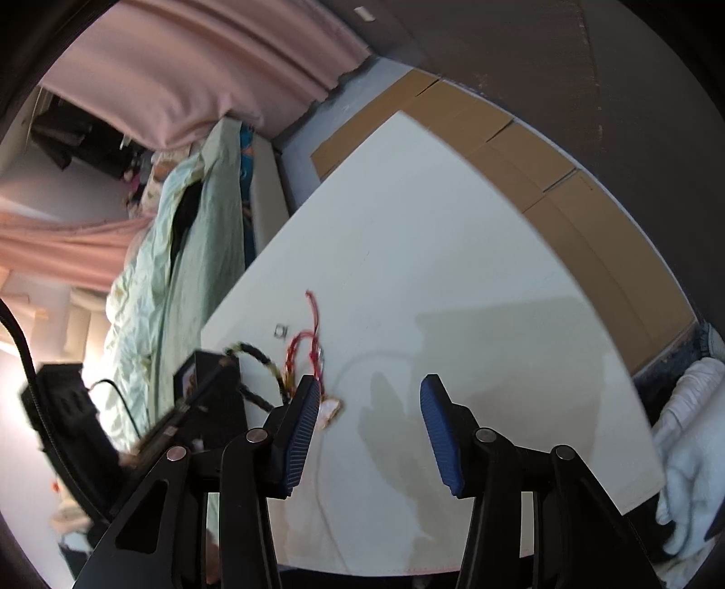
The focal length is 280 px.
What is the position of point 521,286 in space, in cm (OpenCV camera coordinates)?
(8.6, -1.4, 13.7)

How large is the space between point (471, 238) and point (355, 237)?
0.101 metres

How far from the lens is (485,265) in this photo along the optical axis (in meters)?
0.154

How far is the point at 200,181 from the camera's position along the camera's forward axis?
27.99 inches

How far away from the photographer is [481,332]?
14.8 centimetres

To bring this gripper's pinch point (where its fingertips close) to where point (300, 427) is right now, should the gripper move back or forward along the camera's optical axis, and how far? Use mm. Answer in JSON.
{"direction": "back", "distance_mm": 42}

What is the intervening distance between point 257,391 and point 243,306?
0.116 meters

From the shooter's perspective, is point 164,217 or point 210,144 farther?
point 210,144

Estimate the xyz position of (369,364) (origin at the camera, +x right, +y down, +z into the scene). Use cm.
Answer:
(0.2, 3.7, 19.5)

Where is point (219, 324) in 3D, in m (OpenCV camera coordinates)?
(-0.218, 0.019, 0.373)

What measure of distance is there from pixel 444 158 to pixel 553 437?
0.200m

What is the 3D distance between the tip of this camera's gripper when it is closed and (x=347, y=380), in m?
0.078

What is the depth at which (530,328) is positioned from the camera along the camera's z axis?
0.130m

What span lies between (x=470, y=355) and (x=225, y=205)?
78.7 cm

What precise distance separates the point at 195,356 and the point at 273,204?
0.795 metres

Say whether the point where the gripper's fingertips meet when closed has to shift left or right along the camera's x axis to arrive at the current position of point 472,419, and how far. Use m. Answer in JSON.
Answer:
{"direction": "right", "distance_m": 0.037}

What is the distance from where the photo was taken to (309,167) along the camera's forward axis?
1172mm

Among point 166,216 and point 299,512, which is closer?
point 299,512

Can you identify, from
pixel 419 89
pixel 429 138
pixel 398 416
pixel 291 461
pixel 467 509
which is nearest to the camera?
pixel 291 461

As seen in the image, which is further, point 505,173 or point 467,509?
point 505,173

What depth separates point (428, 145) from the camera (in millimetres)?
197

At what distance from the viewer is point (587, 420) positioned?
9.8 cm

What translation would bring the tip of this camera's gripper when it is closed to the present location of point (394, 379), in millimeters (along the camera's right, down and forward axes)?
(17, 8, 50)

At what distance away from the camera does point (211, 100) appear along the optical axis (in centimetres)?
98.5

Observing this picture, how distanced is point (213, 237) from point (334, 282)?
1.687 feet

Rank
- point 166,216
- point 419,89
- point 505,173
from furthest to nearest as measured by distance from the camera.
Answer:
point 419,89 > point 166,216 > point 505,173

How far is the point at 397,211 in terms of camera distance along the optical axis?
0.206 meters
